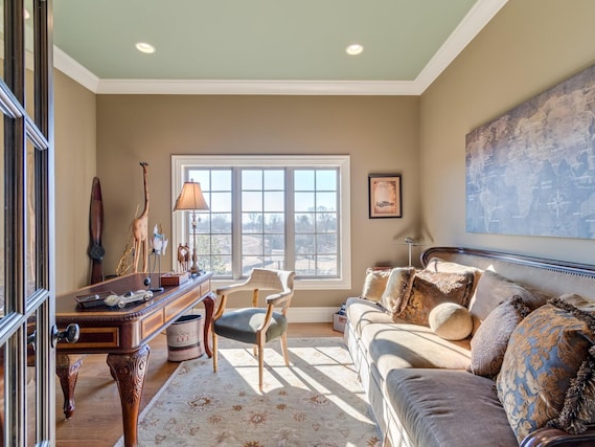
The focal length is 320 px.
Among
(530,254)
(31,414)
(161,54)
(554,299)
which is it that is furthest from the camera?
(161,54)

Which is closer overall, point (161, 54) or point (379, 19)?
point (379, 19)

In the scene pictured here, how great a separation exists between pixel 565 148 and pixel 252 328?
2.27 meters

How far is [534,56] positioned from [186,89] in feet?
10.9

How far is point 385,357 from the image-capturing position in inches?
70.1

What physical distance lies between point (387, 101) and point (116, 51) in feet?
9.48

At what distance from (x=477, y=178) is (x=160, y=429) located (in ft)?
9.40

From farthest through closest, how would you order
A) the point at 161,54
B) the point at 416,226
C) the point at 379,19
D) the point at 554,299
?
1. the point at 416,226
2. the point at 161,54
3. the point at 379,19
4. the point at 554,299

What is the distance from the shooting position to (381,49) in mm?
2979

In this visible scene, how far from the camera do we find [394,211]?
3.80 meters

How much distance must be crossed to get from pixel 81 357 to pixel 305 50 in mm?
3073

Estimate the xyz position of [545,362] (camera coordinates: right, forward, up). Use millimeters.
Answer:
(816, 1024, -458)

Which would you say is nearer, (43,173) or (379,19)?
(43,173)

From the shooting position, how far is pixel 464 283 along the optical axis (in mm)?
2201

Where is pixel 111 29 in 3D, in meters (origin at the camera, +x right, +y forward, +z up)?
(-1.56, 2.72, 1.63)

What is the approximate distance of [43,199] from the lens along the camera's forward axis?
96cm

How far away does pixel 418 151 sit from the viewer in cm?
381

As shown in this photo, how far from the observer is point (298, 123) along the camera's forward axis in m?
3.78

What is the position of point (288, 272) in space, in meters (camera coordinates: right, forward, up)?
(-0.08, 2.84, -0.44)

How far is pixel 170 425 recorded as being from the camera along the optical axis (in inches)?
78.3

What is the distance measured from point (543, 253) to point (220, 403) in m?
2.31

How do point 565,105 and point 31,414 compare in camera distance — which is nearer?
point 31,414

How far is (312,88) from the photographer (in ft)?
12.2
